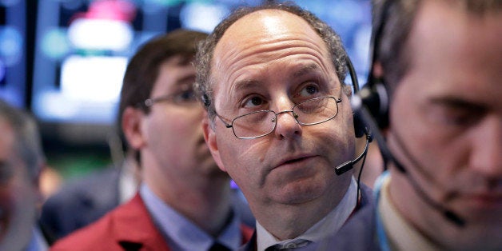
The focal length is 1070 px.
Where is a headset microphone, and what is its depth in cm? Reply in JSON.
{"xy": [400, 167], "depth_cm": 97.7}
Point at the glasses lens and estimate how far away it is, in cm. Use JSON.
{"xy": [316, 110], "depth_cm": 115.7}
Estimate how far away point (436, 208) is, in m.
0.95
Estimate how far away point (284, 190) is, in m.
1.13
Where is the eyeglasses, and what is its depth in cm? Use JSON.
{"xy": [269, 117], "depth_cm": 115.2}
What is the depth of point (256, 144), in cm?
116.2
